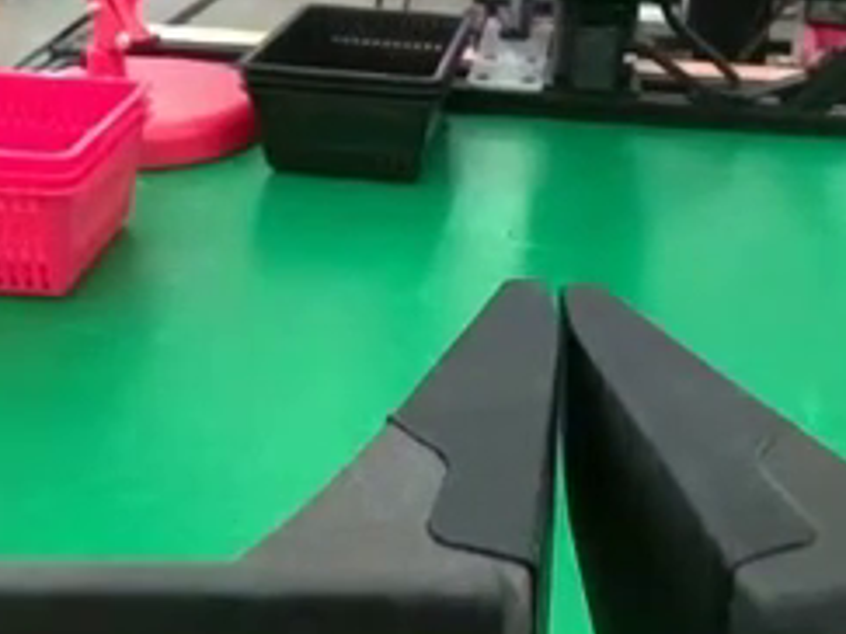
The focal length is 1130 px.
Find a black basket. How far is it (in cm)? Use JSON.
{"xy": [353, 92], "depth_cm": 60.4}
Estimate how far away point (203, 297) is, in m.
0.497
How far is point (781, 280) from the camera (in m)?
0.530
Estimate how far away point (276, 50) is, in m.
0.671
